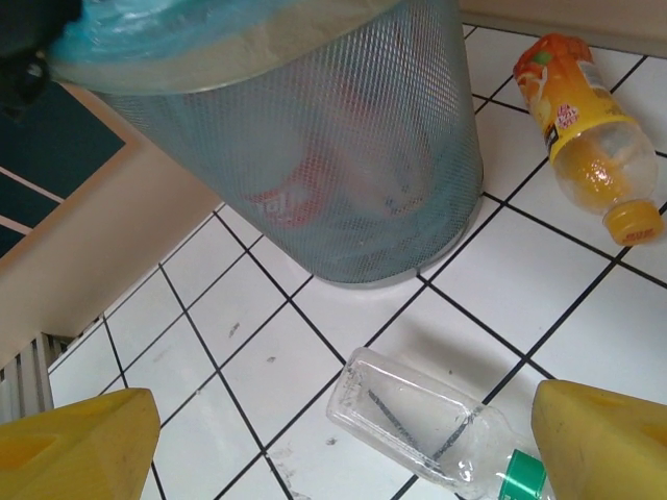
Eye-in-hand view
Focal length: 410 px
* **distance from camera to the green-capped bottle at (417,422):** 0.305 m
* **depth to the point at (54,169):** 0.493 m
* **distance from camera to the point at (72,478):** 0.066 m
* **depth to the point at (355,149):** 0.238 m
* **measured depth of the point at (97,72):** 0.168 m
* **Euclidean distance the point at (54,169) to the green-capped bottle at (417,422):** 0.497 m
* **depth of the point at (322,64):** 0.192 m
